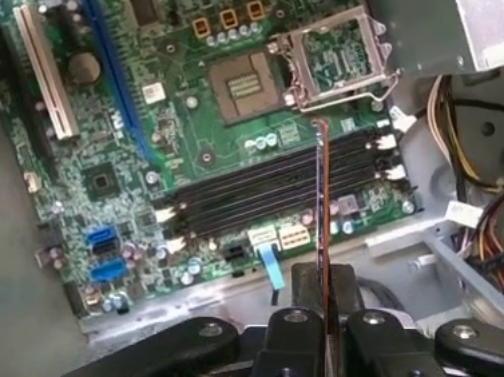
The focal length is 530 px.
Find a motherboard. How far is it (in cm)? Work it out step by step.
Pixel: (161, 67)
Opposite edges: (13, 149), (380, 36)
Size in pixels = √((380 − 13)² + (149 − 36)²) = 384 px
True size ≈ 24.8 cm
Depth = focal length × true size ÷ size in pixels = 530 × 24.8 ÷ 384 = 34.2 cm
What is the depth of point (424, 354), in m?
0.097
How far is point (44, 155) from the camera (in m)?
0.343
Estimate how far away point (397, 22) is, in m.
0.297
